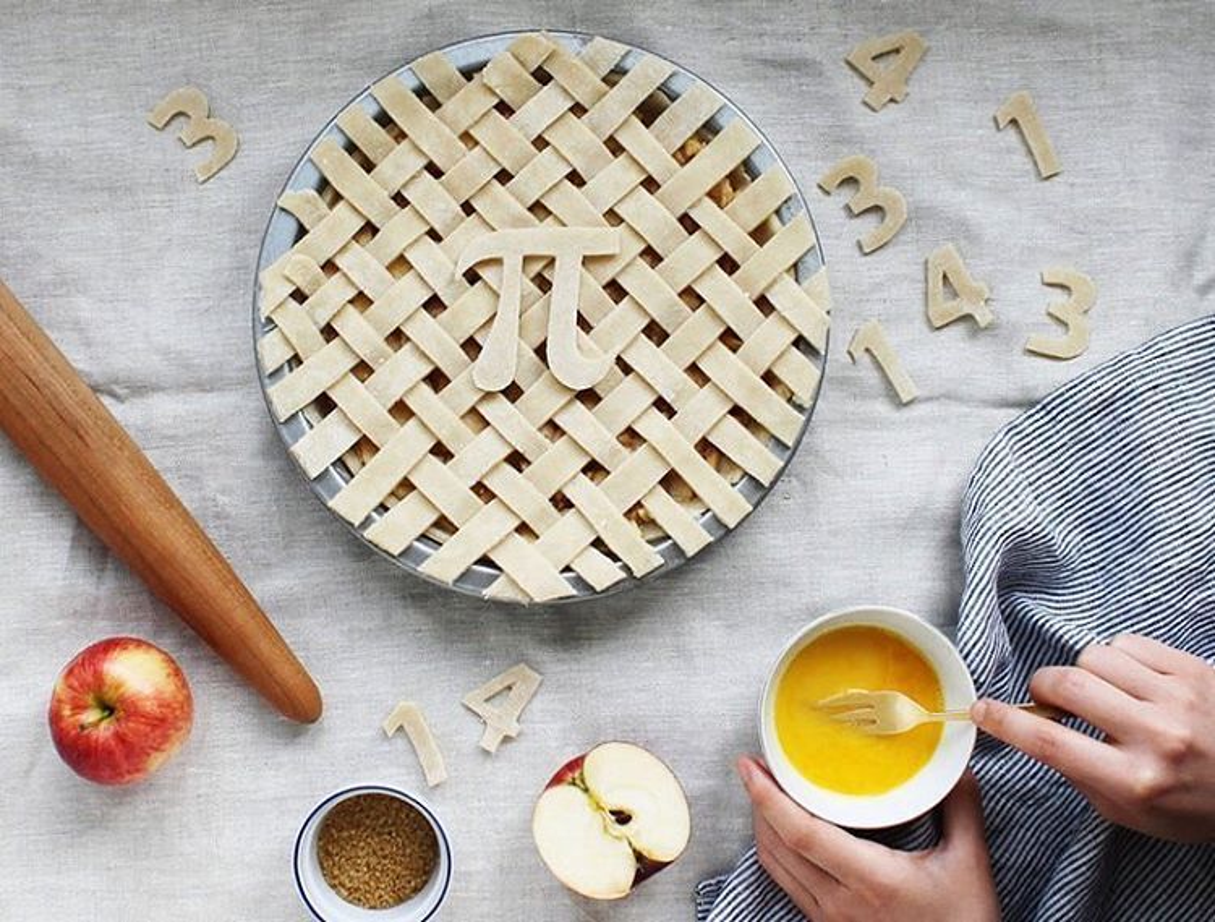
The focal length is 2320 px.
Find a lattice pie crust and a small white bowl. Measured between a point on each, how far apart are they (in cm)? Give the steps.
Lattice pie crust: pixel (634, 311), depth ≈ 108.9 cm
Small white bowl: pixel (927, 775), depth ≈ 108.7 cm
Difference in the image plane ≈ 25.7 cm
Depth difference = 108.9 − 108.7 = 0.2 cm
Distance = √(difference in the image plane² + depth difference²) = √(25.7² + 0.2²) = 25.7 cm
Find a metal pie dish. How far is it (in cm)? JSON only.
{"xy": [341, 473], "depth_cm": 109.5}
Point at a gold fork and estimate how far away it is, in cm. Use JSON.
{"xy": [899, 712], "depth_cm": 107.4}
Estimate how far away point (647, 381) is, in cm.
108.8
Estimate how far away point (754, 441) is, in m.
1.088
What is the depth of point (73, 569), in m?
1.142
